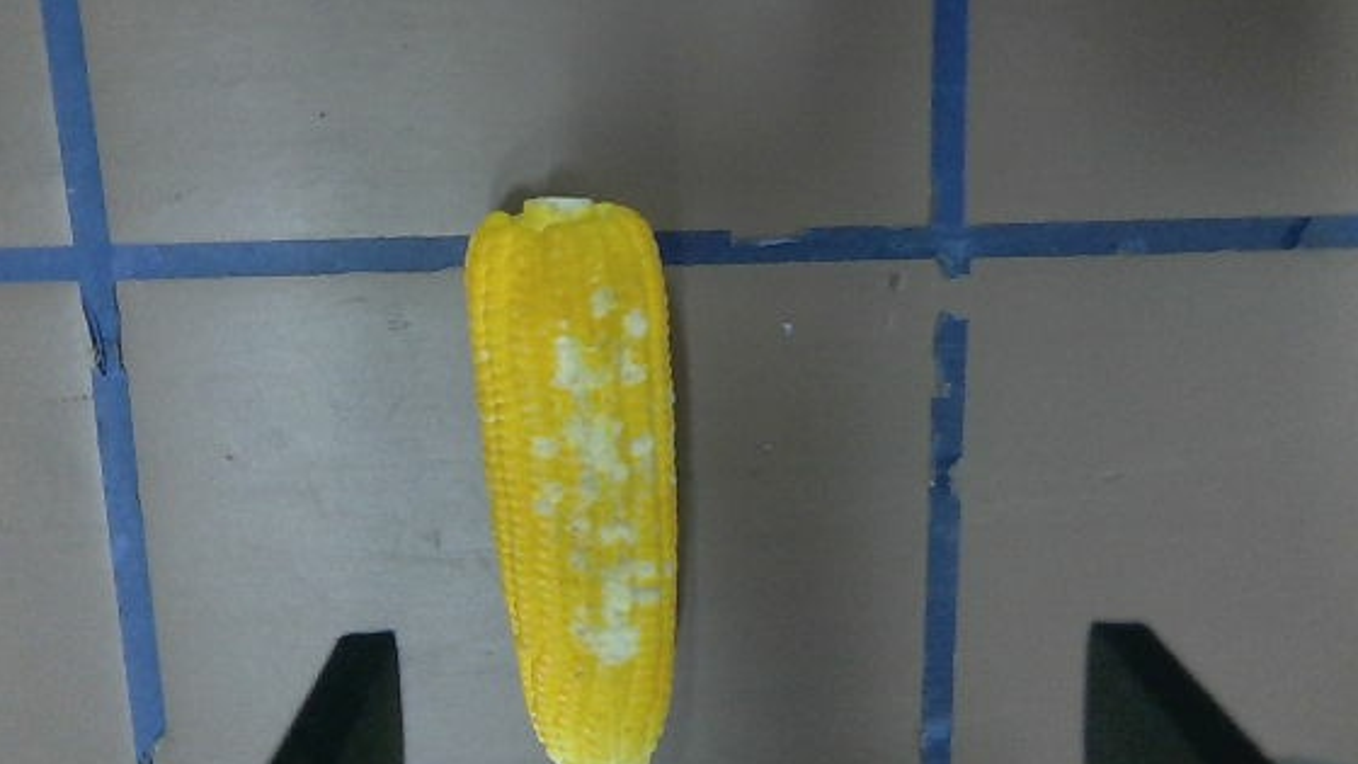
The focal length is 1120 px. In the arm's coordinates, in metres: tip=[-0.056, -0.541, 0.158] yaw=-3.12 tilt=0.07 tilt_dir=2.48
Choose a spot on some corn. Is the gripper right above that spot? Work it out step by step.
Corn: pixel (568, 297)
Where the gripper would land: (671, 399)
Gap right in the picture ~ -0.025 m
Gap up in the picture ~ 0.031 m
Picture right, in the arm's axes = (cos(yaw), sin(yaw)) = (cos(-3.12), sin(-3.12)) = (-1.000, -0.022)
Picture up, in the arm's axes = (-sin(yaw), cos(yaw)) = (0.022, -1.000)
Move = gap right * picture right + gap up * picture up = -0.025 * (-1.000, -0.022) + 0.031 * (0.022, -1.000) = (0.026, -0.030) m
Goal = tip + move = (-0.056, -0.541) + (0.026, -0.030) = (-0.030, -0.571) m
Distance to move = sqrt(0.026**2 + (-0.030)**2) = 0.040 m
Lined up (within 0.02 m)? 0.040 >= 0.02, so no
